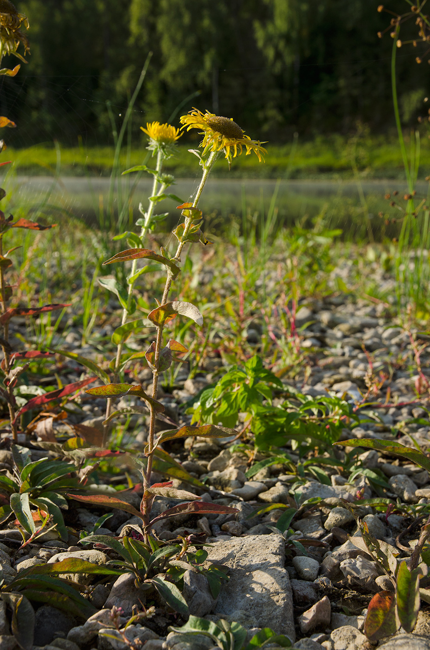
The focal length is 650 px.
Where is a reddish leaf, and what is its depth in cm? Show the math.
Position in the image: (195, 510)
Edge pixels: (149, 522), (235, 508)
Size in the image = √((235 - 149)² + (522 - 508)²) = 87 px
True size ≈ 4.5 cm
Depth = focal length · true size / size in the image = 650 · 4.5 / 87 = 33.6 cm
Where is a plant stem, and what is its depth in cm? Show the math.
Position in the image: (160, 333)
Edge pixels: (147, 541), (212, 151)
Size in the image = √((212 - 147)² + (541 - 151)²) = 395 px
True size ≈ 19.5 cm
Depth = focal length · true size / size in the image = 650 · 19.5 / 395 = 32.1 cm
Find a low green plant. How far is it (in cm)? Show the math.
Position in the image: (269, 417)
Edge pixels: (200, 394), (357, 421)
Size in the image = √((357 - 200)² + (421 - 394)²) = 159 px
True size ≈ 11.1 cm
Depth = focal length · true size / size in the image = 650 · 11.1 / 159 = 45.4 cm
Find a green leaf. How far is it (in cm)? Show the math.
Position in the image: (69, 568)
Edge pixels: (20, 572), (121, 570)
Size in the image = √((121 - 20)² + (572 - 570)²) = 101 px
True size ≈ 4.9 cm
Depth = focal length · true size / size in the image = 650 · 4.9 / 101 = 31.5 cm
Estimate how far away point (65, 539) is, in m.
0.354
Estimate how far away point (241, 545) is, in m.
0.349
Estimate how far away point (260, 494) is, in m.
0.423
